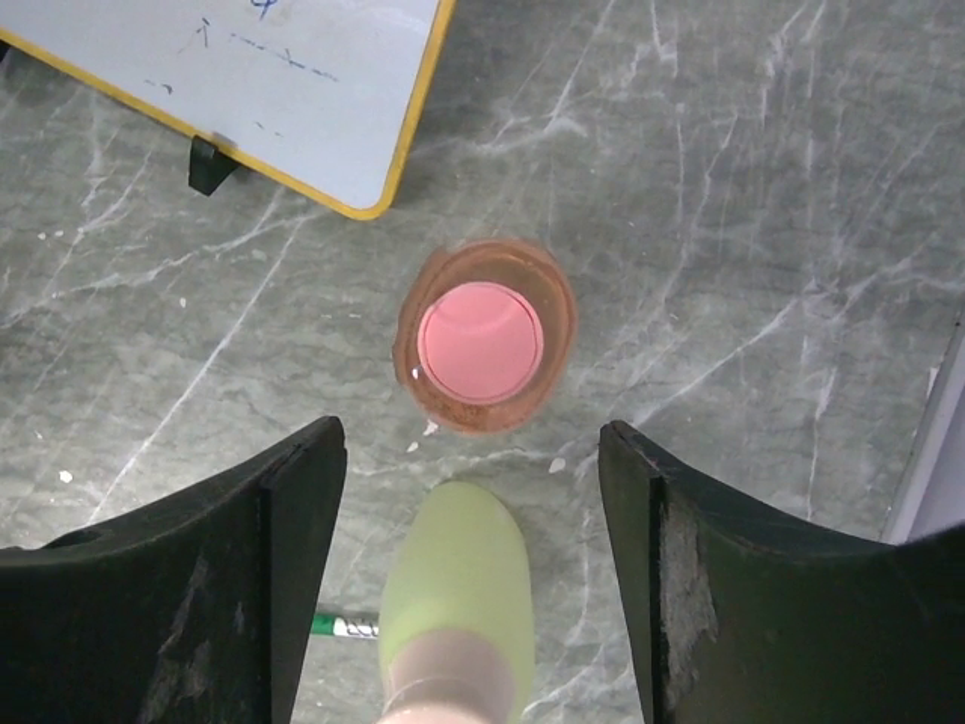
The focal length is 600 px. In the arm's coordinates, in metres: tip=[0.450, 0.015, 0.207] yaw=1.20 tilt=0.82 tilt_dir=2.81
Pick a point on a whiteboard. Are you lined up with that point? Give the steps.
Whiteboard: at (306, 89)
Spot straight below the gripper: (487, 407)
Gap right in the image ≈ -0.094 m
Gap up in the image ≈ 0.138 m
Image right, in the arm's axes = (cos(yaw), sin(yaw)) = (cos(1.20), sin(1.20)) = (0.362, 0.932)
Image up, in the arm's axes = (-sin(yaw), cos(yaw)) = (-0.932, 0.362)
Move = gap right · image right + gap up · image up = -0.094 · (0.362, 0.932) + 0.138 · (-0.932, 0.362) = (-0.163, -0.038) m
New position = tip + move = (0.450, 0.015) + (-0.163, -0.038) = (0.287, -0.023) m
Length of the move = √((-0.163)² + (-0.038)²) = 0.167 m
Lined up (within 0.02 m)? 0.167 ≥ 0.02, so no
